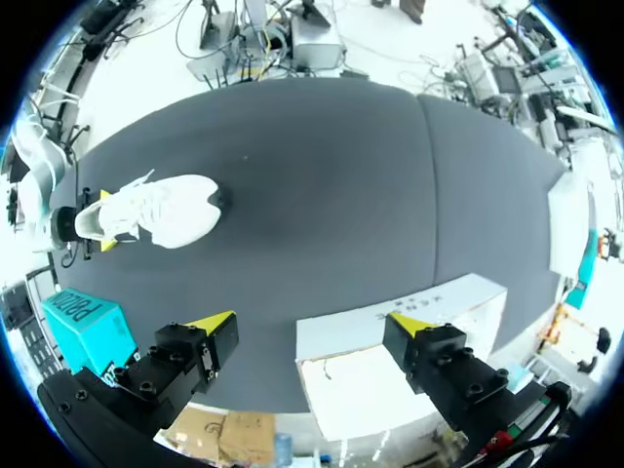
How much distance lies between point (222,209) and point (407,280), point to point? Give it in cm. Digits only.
32.5

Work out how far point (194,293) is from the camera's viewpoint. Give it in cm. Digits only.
30.9

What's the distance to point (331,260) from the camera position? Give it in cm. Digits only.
31.3

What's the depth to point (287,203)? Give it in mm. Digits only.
295

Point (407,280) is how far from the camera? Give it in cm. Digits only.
32.8

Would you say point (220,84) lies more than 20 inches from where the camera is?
yes

